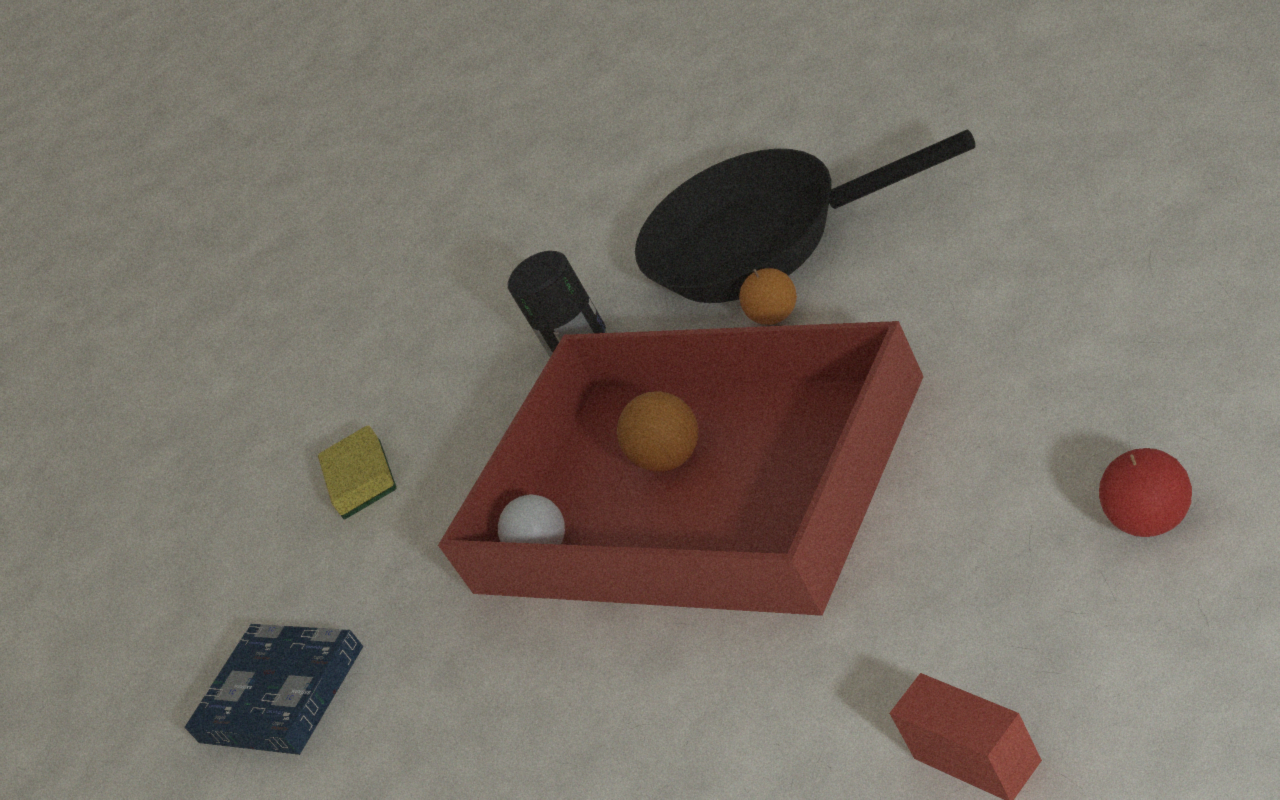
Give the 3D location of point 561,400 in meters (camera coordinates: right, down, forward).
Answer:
(-0.084, 0.001, 1.940)

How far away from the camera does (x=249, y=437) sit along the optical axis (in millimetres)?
2225

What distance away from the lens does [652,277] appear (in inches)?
79.84

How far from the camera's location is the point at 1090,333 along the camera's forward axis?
171.7cm

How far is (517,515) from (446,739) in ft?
0.75

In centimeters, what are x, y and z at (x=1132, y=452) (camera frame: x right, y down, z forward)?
(40.6, 4.3, 149.2)

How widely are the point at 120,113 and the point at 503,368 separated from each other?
1.42 m

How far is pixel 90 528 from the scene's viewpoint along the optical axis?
222.9 centimetres

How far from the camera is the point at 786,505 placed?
5.638 feet

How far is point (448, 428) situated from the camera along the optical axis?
2057mm

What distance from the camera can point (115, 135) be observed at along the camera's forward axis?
3.13 metres

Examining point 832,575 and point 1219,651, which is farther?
point 832,575

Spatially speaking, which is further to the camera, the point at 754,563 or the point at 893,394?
the point at 893,394

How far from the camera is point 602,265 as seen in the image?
85.37 inches

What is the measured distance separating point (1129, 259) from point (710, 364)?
43.3 centimetres

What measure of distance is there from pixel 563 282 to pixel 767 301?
0.779ft

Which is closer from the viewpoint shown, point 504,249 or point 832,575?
point 832,575
